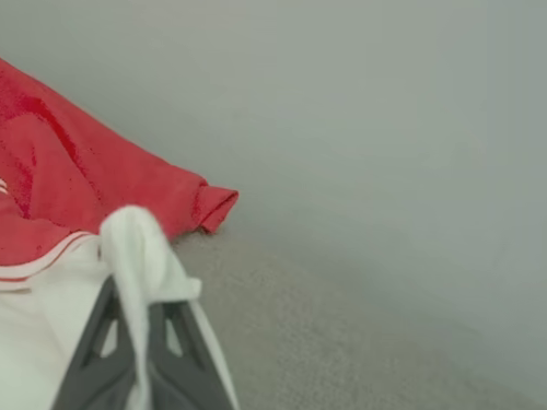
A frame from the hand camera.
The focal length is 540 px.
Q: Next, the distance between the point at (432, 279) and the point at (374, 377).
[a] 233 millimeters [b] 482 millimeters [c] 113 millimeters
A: a
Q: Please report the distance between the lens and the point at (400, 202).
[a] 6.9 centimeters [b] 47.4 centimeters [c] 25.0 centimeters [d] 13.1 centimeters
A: b
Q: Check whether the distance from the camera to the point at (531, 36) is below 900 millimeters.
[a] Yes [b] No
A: a
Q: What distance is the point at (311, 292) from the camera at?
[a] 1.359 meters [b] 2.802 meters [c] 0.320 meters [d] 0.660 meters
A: c
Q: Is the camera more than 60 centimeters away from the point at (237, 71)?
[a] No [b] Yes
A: a
